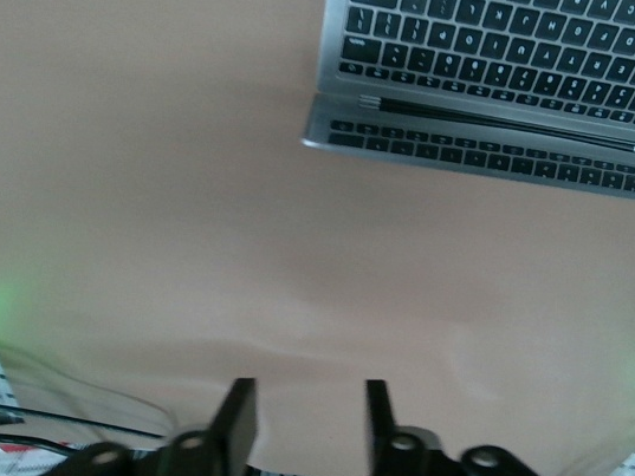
Does the camera see the dark screen at 499,150 at a greater distance than the surface at 89,432? (yes/no)
no
What is the depth value of the black keyboard at 524,26? Round it.
0.30 metres
Depth reading at the surface at 24,102? Round it.
0.35 metres
Order the surface at 261,6 and the surface at 38,300 by distance to the camera: which is closest?
the surface at 261,6
Measure the black keyboard at 524,26 to the dark screen at 499,150, straight line. Round it.
0.08 metres
How much more depth does the surface at 347,191 have than the surface at 473,141? Round it.
0.05 metres
